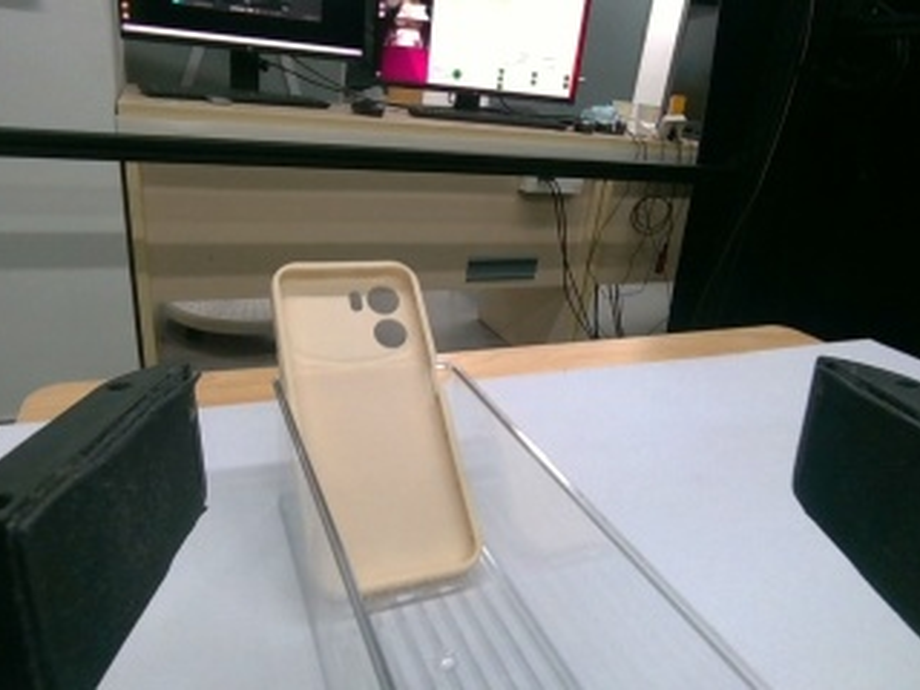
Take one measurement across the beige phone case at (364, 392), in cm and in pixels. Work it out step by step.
True size ~ 16.8 cm
Edge pixels: (334, 264), (410, 585)
Size in pixels = sqrt((410 - 334)**2 + (585 - 264)**2) = 330 px
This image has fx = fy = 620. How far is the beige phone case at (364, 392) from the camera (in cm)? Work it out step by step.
Distance = focal length * true size / size in pixels = 620 * 16.8 / 330 = 31.6 cm
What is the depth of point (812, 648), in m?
0.274
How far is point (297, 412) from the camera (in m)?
0.295
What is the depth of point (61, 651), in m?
0.060
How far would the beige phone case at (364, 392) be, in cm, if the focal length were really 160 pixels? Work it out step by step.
Distance = focal length * true size / size in pixels = 160 * 16.8 / 330 = 8.1 cm
